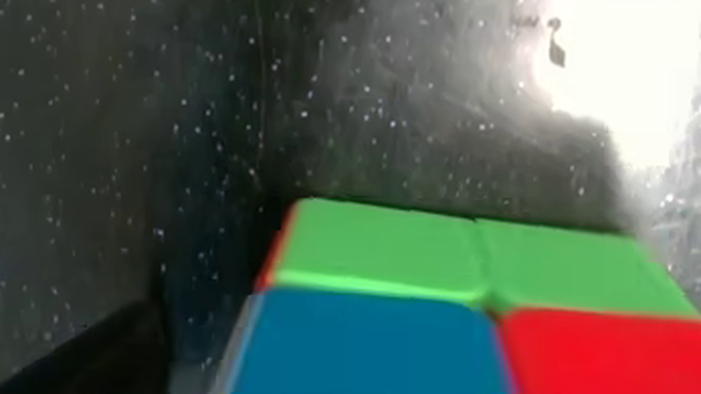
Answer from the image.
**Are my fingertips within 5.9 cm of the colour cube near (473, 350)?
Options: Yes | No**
Yes

